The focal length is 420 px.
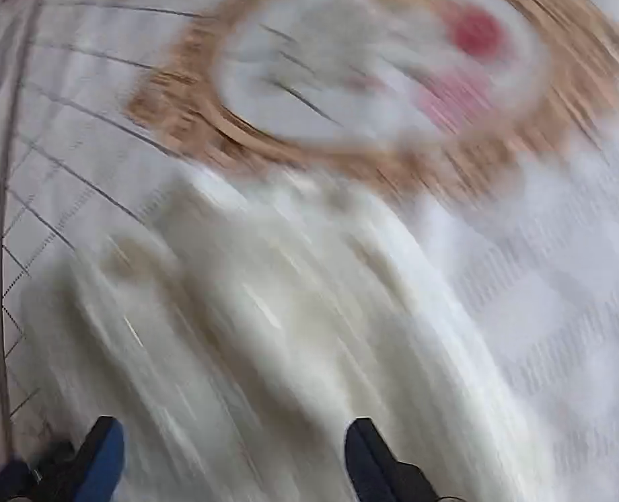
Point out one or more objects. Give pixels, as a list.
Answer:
- pale mass (270,398)

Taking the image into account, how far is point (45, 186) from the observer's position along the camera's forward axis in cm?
19.7

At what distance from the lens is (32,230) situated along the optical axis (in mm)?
199

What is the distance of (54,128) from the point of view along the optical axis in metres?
0.20

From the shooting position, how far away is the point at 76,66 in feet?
0.66

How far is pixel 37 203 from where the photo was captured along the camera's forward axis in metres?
0.20

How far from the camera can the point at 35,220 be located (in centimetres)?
19.8

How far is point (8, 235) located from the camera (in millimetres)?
210

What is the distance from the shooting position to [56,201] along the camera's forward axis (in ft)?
0.63
